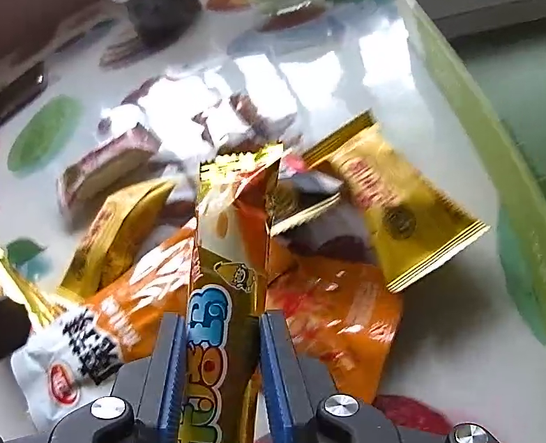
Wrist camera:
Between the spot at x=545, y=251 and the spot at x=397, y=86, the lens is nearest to the spot at x=545, y=251.
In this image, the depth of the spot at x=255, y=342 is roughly 12 cm.
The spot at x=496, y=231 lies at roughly 15 cm from the camera.
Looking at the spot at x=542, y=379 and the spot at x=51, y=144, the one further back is the spot at x=51, y=144.
